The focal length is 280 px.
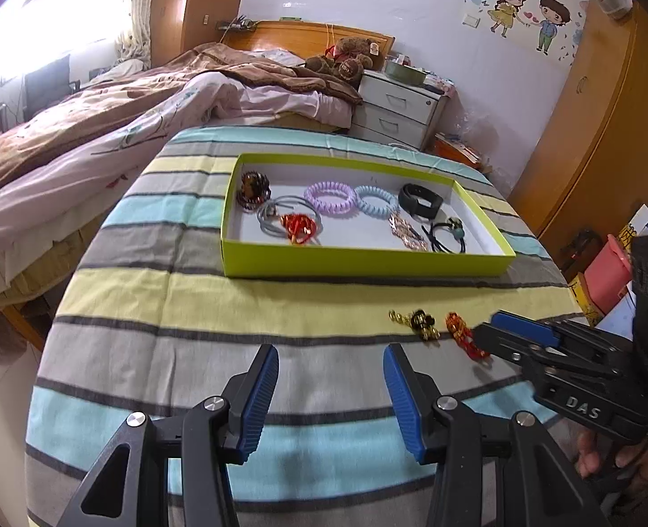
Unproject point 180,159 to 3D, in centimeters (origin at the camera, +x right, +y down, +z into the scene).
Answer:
(-18.9, -13.9, 30.8)

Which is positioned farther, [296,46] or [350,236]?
[296,46]

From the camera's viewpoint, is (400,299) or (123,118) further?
(123,118)

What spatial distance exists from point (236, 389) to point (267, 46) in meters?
2.33

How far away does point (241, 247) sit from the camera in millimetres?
175

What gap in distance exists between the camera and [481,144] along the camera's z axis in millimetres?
1387

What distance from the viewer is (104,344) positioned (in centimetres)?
13.0

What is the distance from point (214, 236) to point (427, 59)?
5.803 ft

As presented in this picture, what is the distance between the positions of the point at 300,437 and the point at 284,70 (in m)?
1.47

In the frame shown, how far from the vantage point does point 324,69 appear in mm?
1190

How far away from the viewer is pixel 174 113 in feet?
1.71

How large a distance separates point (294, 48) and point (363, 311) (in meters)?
2.10

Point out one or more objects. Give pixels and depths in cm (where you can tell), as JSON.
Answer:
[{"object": "black wristband", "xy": [419, 199]}, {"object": "white nightstand", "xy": [399, 105], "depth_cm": 113.3}, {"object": "purple coil band", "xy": [330, 197]}, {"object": "unmade bed", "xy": [113, 114]}, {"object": "red-orange bracelet", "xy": [464, 335]}, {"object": "wooden wardrobe", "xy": [604, 123]}]

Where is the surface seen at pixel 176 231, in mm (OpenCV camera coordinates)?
(-127, -28, 212)

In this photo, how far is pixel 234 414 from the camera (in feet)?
0.23

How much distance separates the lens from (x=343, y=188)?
28.9 cm

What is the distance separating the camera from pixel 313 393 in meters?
0.15
